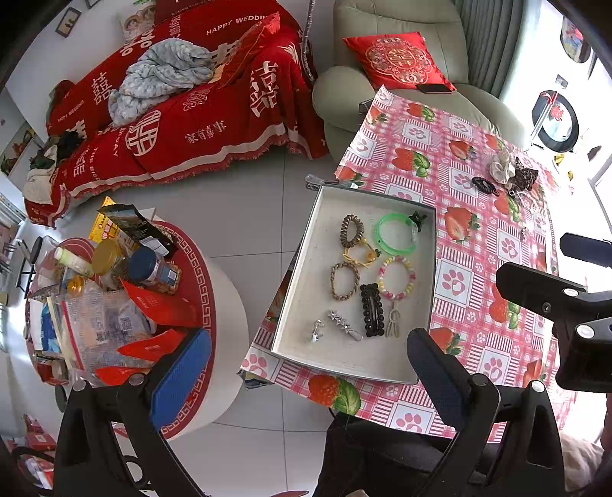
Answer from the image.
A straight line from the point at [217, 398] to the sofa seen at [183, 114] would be 119.7 centimeters long.
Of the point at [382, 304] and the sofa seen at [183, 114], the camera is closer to the point at [382, 304].
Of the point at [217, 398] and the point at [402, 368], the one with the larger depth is the point at [217, 398].
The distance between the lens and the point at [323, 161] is 117.1 centimeters.
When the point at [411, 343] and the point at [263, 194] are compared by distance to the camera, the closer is the point at [411, 343].
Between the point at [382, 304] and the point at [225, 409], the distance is 76.2 centimeters.
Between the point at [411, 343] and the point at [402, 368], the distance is 24.4 centimeters.
